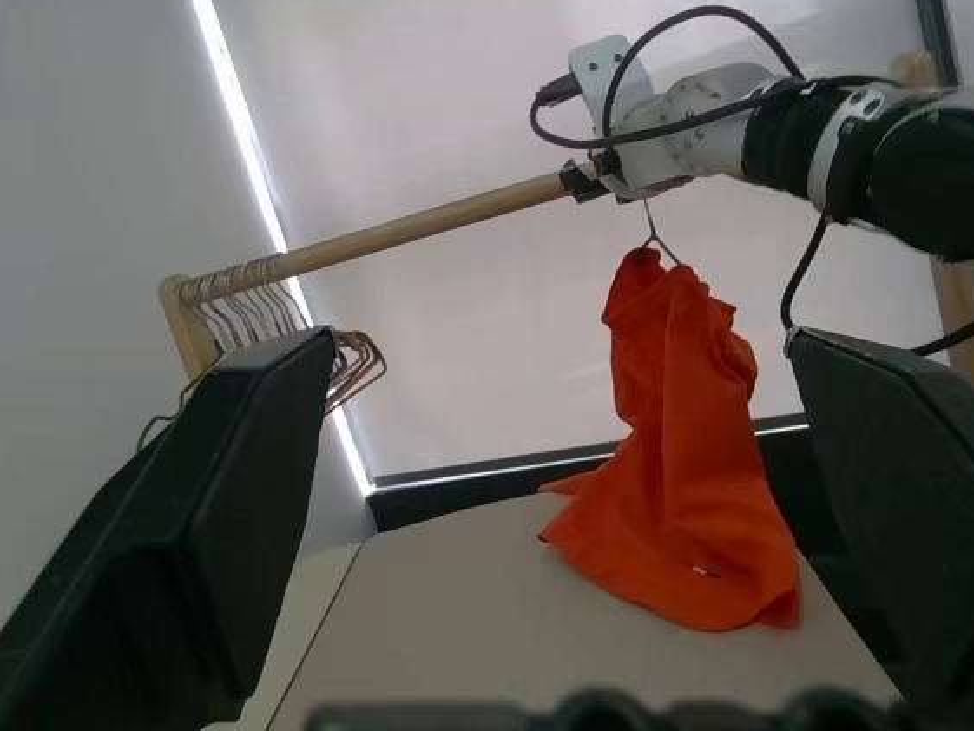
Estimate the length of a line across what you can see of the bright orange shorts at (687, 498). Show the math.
Actual span ≈ 21.8 cm
Edge pixels: (650, 611), (742, 339)
Span in the image = √((742 - 650)² + (611 - 339)²) = 287 px
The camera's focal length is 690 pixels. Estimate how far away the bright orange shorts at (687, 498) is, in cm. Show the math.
Distance from the camera = focal length · actual span / span in the image = 690 · 21.8 / 287 = 52.4 cm
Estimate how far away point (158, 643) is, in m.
0.07
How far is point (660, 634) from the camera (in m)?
0.46
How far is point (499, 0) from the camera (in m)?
1.28
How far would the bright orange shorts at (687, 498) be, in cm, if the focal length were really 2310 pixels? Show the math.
Distance from the camera = focal length · actual span / span in the image = 2310 · 21.8 / 287 = 175.5 cm
